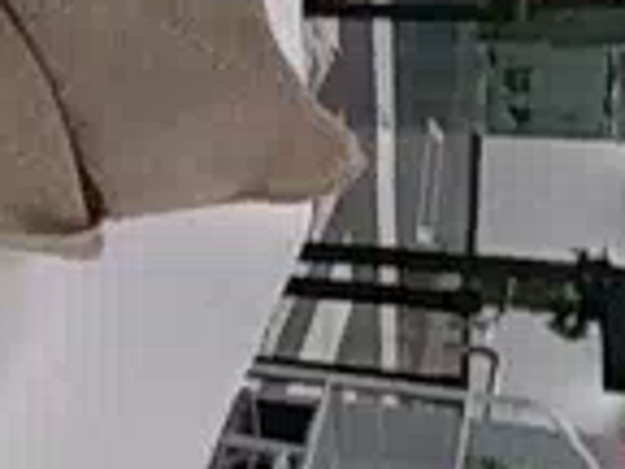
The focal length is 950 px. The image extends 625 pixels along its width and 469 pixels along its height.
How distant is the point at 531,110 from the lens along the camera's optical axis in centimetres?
1113.3

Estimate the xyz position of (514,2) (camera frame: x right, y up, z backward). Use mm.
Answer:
(368, 428, -1790)

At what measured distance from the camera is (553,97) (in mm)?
11038

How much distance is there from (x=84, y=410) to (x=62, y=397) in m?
0.028

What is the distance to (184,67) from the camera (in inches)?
11.94

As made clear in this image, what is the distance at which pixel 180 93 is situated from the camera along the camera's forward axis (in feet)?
1.006

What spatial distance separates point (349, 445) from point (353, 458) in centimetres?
3.9

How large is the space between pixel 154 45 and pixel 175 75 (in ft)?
0.039

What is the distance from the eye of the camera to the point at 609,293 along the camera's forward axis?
2063 mm

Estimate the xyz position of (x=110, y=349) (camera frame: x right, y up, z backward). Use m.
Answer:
(-0.109, -0.062, -0.498)

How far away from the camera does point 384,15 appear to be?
6.332 feet

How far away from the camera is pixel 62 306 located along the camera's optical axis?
44.0cm

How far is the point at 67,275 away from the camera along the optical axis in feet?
1.458

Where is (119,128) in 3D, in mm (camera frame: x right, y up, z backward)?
(-65, 36, -314)

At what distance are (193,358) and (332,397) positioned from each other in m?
1.368

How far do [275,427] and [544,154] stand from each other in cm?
866.4

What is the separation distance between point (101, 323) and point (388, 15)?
1.551 metres

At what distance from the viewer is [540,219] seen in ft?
35.218
